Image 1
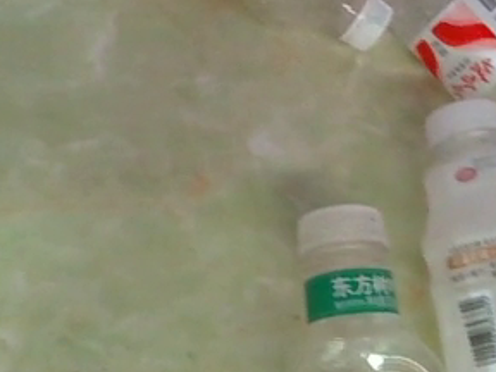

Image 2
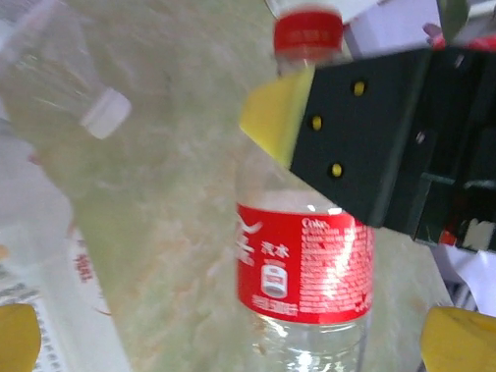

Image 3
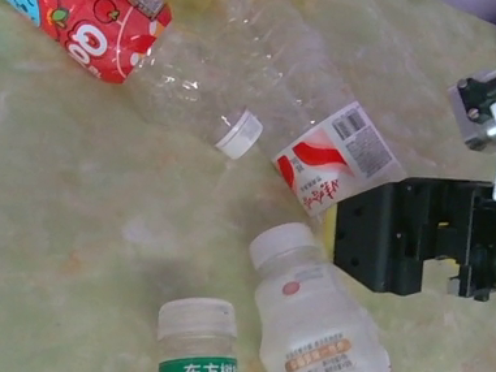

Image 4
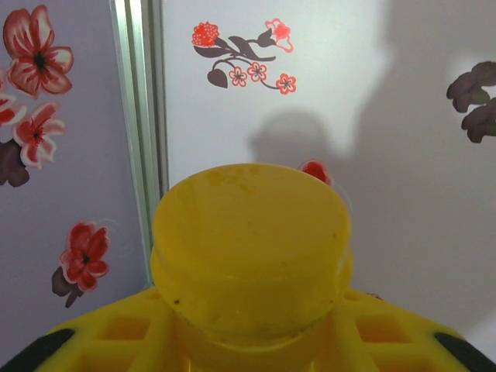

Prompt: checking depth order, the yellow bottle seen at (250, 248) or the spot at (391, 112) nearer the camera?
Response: the yellow bottle seen at (250, 248)

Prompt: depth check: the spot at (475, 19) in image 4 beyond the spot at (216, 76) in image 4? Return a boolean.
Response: false

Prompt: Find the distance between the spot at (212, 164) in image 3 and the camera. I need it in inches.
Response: approximately 13.5 inches

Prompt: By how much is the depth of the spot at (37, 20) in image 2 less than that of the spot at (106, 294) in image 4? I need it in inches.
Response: 9.9 inches

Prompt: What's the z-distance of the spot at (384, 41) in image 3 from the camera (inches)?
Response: approximately 19.9 inches

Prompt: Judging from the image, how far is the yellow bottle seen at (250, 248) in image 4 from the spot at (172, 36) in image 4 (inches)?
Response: approximately 12.5 inches

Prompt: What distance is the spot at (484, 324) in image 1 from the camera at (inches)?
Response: approximately 11.6 inches

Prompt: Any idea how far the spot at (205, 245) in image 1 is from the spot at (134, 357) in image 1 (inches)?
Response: approximately 2.4 inches

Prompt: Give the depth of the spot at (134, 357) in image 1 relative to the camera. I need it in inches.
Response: approximately 11.9 inches

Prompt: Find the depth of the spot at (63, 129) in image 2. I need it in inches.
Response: approximately 9.9 inches

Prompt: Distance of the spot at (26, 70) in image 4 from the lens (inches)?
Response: approximately 9.3 inches

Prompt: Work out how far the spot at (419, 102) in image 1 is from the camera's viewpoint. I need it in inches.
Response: approximately 15.5 inches

